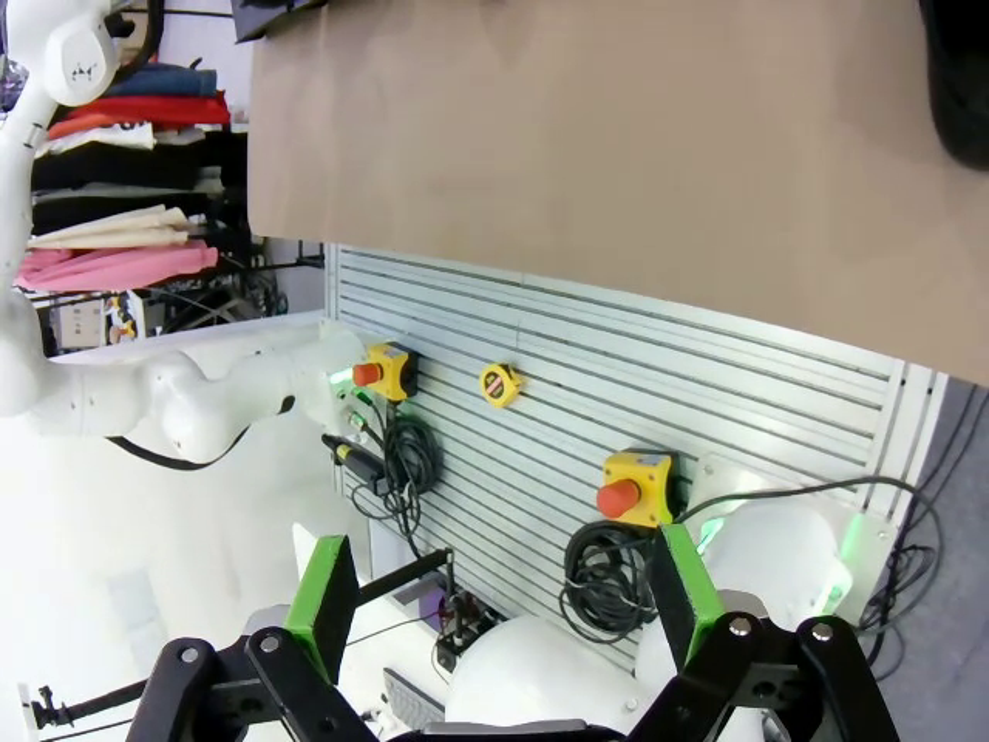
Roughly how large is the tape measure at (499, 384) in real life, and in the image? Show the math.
Real size ≈ 6.2 cm
Edges: (484, 369), (514, 399)
Size in pixels = sqrt((514 - 484)^2 + (399 - 369)^2) = 42 px
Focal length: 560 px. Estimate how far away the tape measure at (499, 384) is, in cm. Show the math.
Distance = focal length * real size / size in pixels = 560 * 6.2 / 42 = 82.7 cm
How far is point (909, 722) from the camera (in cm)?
103.1
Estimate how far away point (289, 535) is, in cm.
223.8
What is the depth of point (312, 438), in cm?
222.9
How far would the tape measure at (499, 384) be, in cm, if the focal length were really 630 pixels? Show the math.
Distance = focal length * real size / size in pixels = 630 * 6.2 / 42 = 93.0 cm
